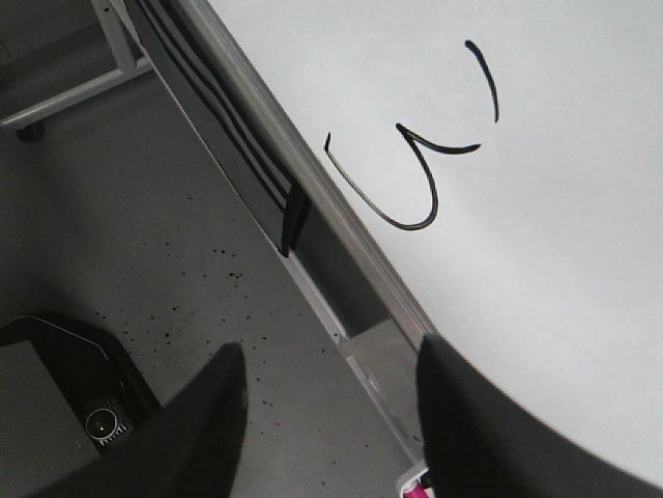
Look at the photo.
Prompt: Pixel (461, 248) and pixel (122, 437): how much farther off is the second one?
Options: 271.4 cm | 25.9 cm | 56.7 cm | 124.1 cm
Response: 56.7 cm

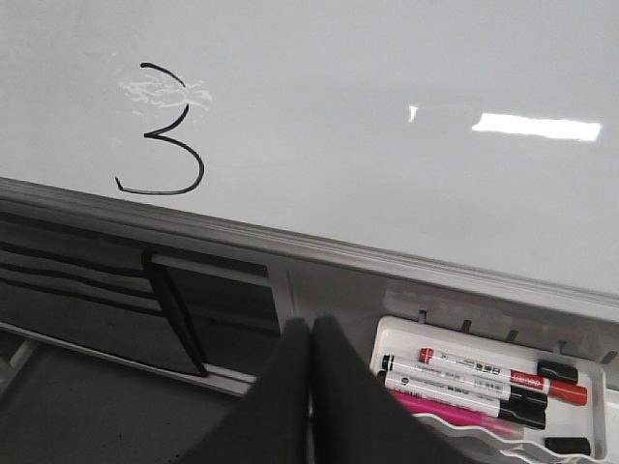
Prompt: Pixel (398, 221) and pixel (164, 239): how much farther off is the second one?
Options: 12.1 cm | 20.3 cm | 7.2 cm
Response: 7.2 cm

